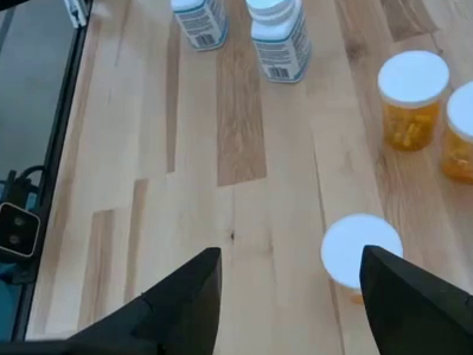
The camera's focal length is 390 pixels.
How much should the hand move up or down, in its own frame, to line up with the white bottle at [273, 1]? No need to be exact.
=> up 10 centimetres
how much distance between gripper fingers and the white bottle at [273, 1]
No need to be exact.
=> roughly 27 centimetres
